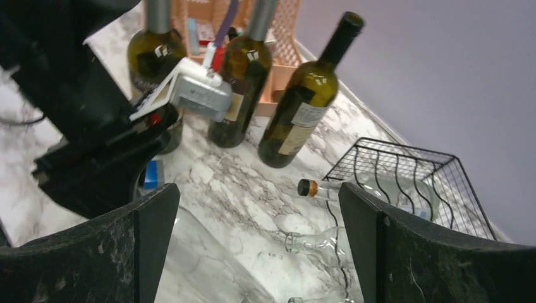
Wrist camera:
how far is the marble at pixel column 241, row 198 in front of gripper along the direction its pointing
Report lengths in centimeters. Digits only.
16.2

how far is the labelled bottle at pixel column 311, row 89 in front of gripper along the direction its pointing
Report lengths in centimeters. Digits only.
22.8

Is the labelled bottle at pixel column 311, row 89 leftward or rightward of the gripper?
right

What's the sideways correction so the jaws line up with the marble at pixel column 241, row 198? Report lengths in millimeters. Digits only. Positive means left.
43

